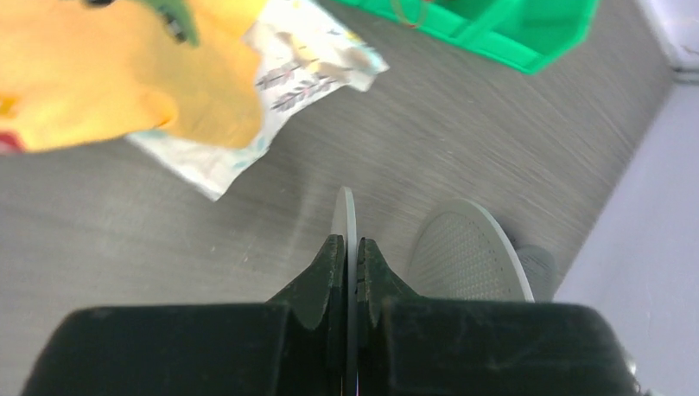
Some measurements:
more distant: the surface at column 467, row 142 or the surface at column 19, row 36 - The surface at column 467, row 142.
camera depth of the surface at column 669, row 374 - 21.9in.
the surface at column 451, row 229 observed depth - 8.3in.
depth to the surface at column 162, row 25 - 8.8in.
